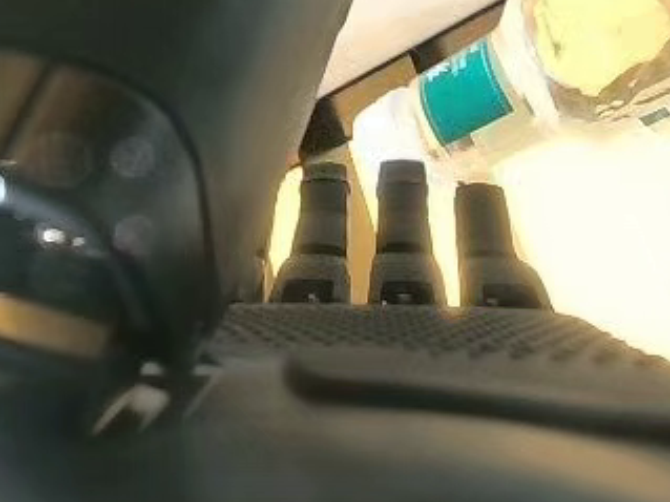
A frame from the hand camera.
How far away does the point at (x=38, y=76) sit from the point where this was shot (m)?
0.051 m.
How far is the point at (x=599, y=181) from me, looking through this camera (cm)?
66.1 cm.
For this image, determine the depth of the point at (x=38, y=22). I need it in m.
0.051 m.
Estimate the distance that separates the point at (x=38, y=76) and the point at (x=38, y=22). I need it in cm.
0.5 cm.
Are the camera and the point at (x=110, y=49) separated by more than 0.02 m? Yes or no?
Yes.
